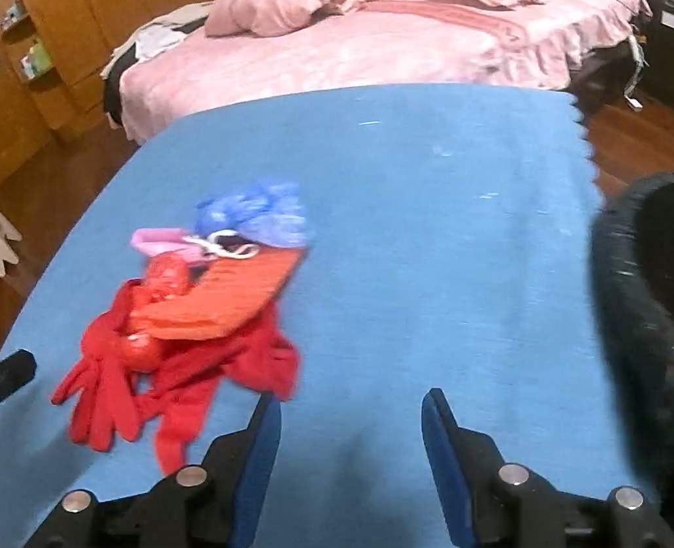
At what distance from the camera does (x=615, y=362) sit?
189 mm

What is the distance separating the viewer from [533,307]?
0.752 ft

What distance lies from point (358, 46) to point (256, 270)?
67.7cm

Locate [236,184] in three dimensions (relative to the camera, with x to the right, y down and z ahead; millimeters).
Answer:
(-103, -92, 395)

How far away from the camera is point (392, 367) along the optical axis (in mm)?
228

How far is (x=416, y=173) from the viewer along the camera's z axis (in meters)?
0.339

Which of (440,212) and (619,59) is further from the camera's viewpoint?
(619,59)

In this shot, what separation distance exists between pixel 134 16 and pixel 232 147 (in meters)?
2.829

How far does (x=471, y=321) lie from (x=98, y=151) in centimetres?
250.6

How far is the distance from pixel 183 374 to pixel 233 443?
16.2 cm

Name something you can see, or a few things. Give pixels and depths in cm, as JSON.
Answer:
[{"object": "black bin", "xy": [671, 374], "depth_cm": 14.0}]

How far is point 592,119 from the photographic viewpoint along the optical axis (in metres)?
1.185

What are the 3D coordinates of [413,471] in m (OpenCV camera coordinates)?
(0.039, 0.101, 0.185)

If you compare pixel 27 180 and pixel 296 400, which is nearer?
pixel 296 400

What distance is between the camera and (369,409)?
21.4 centimetres

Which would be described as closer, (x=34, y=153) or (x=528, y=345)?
(x=528, y=345)

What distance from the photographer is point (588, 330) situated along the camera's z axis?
0.208 metres

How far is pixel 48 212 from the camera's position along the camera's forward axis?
173.5cm
